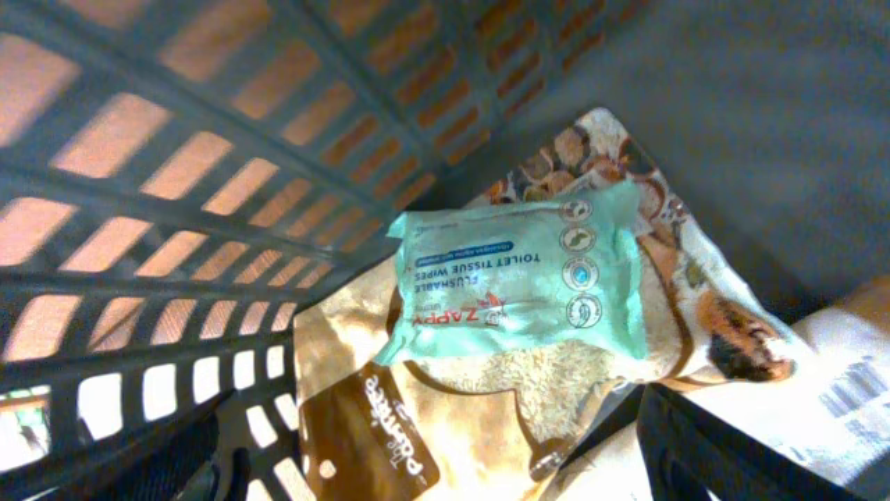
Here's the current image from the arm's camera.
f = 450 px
Operator: Treating the image as a 2D array with row 0 at the bottom, is the pale green toilet tissue pack in a lower-numbered row than the barcode?
Robot: No
Operator: To put a marker next to the pale green toilet tissue pack on the side farthest from the barcode, should it go on the left or right of the pale green toilet tissue pack in the photo?
Robot: Left
Operator: If the pale green toilet tissue pack is pushed straight away from the barcode, which way does the pale green toilet tissue pack slide in the image, left or right?
Robot: Left
